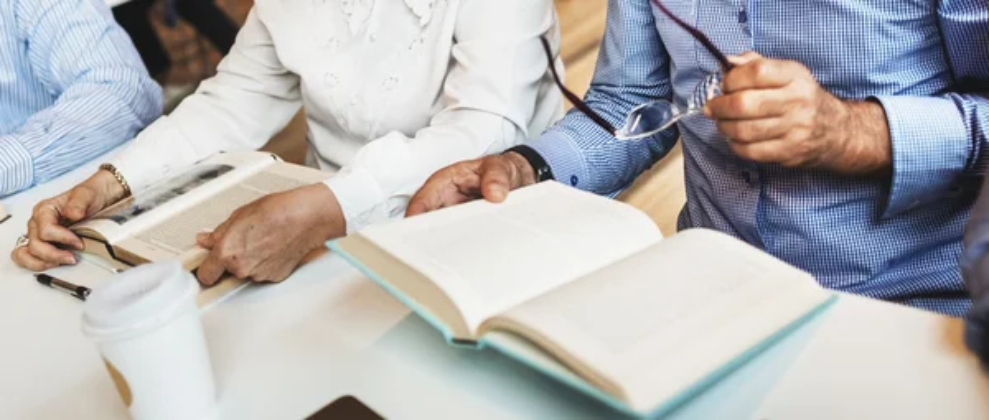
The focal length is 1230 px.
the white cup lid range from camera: 805 mm
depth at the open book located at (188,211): 1158 mm
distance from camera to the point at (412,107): 1332 mm
